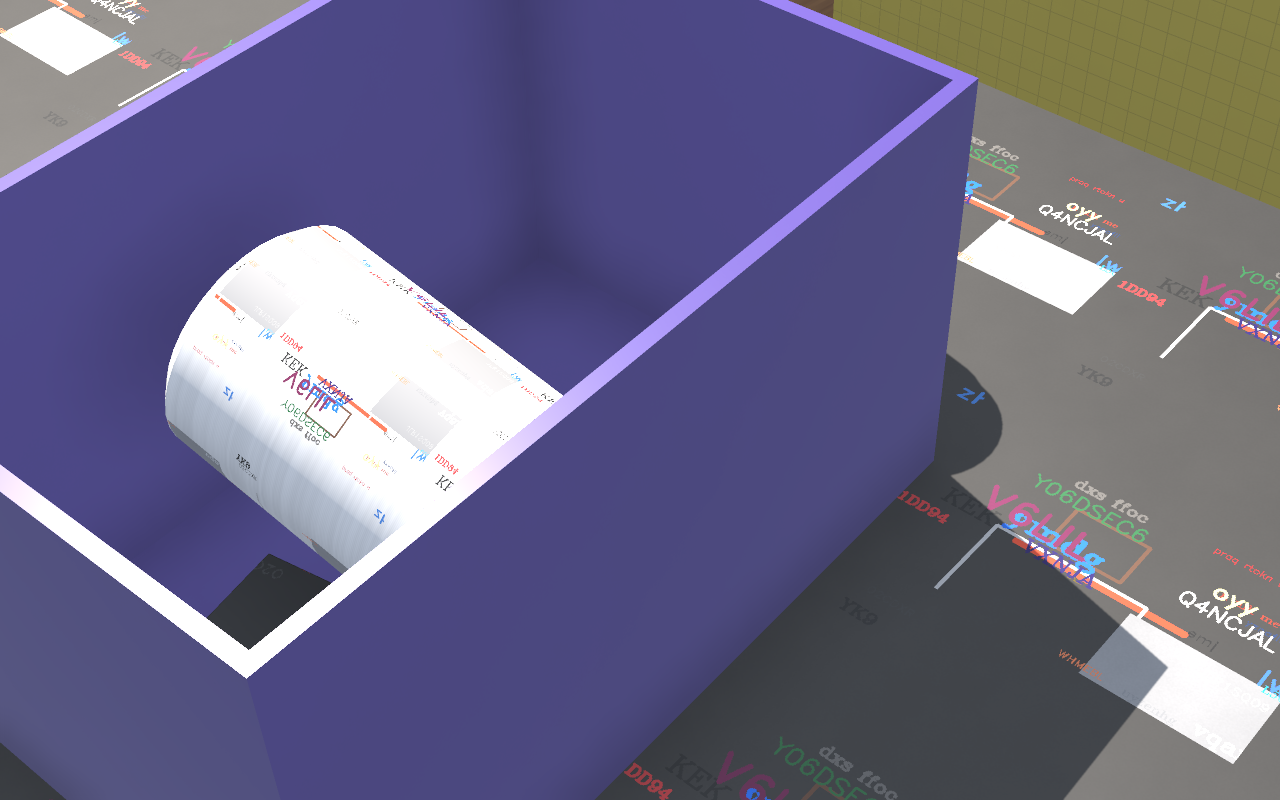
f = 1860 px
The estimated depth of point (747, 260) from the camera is 51.7 centimetres.
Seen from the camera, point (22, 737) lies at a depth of 58.9 centimetres.
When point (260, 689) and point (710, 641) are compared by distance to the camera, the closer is point (260, 689).
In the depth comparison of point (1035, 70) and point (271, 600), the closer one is point (271, 600).
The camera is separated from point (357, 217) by 68.0 centimetres.
